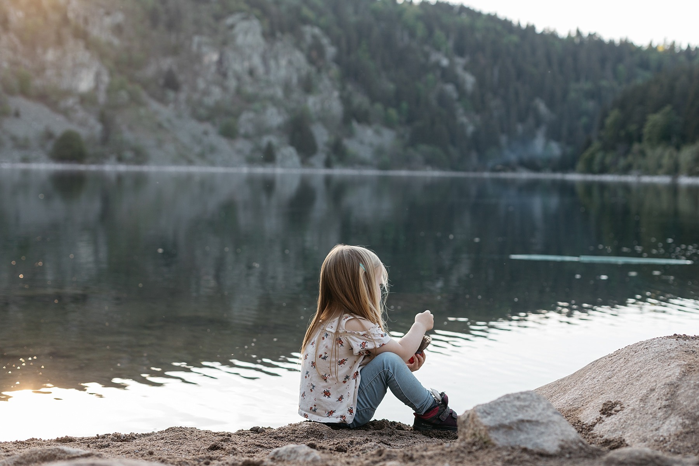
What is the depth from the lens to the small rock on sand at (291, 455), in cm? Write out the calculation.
Edges: (267, 456), (321, 457)
Real span across the line of sight ≈ 32.8 cm
Apparent span = √((321 − 267)² + (457 − 456)²) = 54 px
Focal length ≈ 720 px
Distance from the camera = focal length × real span / apparent span = 720 × 32.8 / 54 = 437.3 cm
